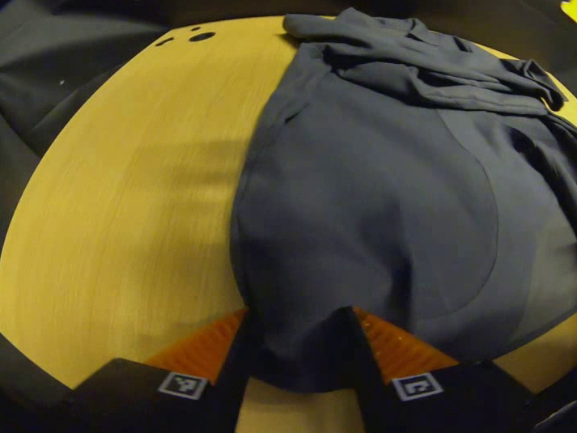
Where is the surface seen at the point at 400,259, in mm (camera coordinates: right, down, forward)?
(68, 30, 145)

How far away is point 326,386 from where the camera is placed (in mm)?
113

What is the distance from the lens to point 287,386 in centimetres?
11.5

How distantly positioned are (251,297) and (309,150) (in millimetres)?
131

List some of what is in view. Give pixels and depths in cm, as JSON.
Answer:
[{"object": "yellow wooden table", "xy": [125, 215], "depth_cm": 18.6}, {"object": "dark grey shirt", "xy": [368, 207], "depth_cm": 16.6}]

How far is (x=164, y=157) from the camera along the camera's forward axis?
21.4 centimetres

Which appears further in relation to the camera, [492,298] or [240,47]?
[240,47]

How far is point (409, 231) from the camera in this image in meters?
0.154

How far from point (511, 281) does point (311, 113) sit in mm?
231

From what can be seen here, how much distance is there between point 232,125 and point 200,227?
0.387ft

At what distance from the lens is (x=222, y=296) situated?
152mm

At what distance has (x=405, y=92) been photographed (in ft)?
0.698

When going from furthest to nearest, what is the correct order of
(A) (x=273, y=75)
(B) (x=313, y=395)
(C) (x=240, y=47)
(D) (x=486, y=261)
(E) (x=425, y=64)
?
(C) (x=240, y=47) > (A) (x=273, y=75) > (E) (x=425, y=64) > (D) (x=486, y=261) > (B) (x=313, y=395)

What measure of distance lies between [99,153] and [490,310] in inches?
15.43

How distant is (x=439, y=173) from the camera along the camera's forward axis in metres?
0.177

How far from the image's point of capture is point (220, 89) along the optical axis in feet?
0.860

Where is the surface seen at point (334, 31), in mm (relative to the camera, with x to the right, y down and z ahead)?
(52, -251, 232)

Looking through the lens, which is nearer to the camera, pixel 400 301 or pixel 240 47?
pixel 400 301
